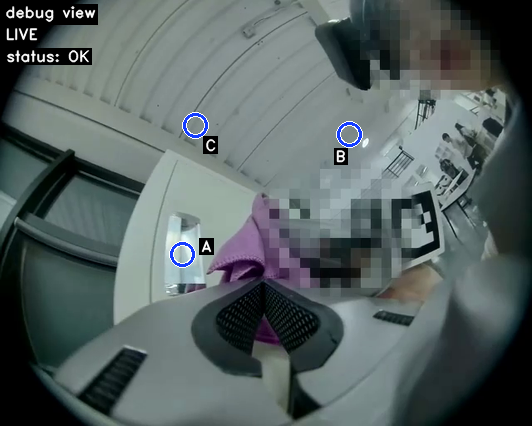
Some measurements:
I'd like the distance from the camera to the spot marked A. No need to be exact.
The depth is 12 centimeters.
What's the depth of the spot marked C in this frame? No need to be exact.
92 centimeters.
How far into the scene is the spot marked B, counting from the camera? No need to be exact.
Around 146 centimeters.
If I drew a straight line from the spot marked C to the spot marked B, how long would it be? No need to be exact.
Best guess: 198 centimeters.
